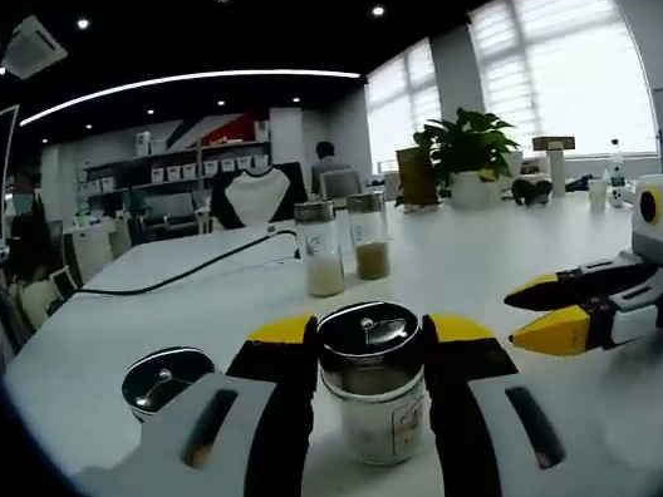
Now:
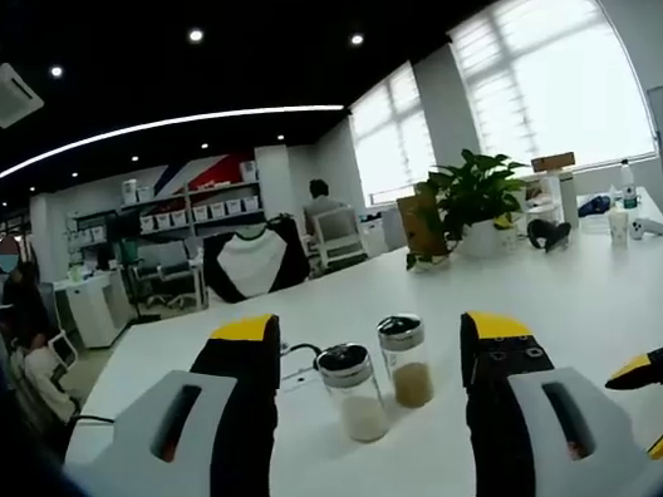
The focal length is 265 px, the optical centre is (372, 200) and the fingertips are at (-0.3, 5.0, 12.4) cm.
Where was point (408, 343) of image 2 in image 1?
[367, 202]
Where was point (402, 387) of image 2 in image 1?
[363, 258]
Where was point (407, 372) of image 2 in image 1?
[369, 248]
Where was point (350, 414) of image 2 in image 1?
[312, 272]
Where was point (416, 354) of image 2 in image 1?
[377, 227]
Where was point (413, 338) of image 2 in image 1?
[373, 199]
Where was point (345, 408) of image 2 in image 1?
[309, 267]
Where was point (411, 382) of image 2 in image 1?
[371, 254]
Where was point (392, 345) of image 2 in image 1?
[353, 204]
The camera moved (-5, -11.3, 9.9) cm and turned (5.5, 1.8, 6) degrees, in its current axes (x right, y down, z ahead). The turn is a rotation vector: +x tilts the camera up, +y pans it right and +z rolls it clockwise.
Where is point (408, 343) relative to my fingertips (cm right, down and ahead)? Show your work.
Same point in image 1: (367, 202)
Lens distortion: too large to triangulate
Depth ≈ 25.7 cm
Right of the camera ≈ 3.9 cm
Down from the camera ≈ 15.6 cm
From the fingertips = (right, down, depth) - fingertips = (3.9, 15.6, 25.7) - (-0.3, 5.0, 12.4) = (4.2, 10.6, 13.3) cm
Between the fingers? no
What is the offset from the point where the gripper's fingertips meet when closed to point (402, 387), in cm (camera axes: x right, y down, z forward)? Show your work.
Same point in image 1: (363, 258)
Lens distortion: too large to triangulate
Depth ≈ 26.0 cm
Right of the camera ≈ 3.6 cm
Down from the camera ≈ 22.5 cm
From the fingertips = (right, down, depth) - fingertips = (3.6, 22.5, 26.0) - (-0.3, 5.0, 12.4) = (3.9, 17.5, 13.6) cm
Between the fingers? no
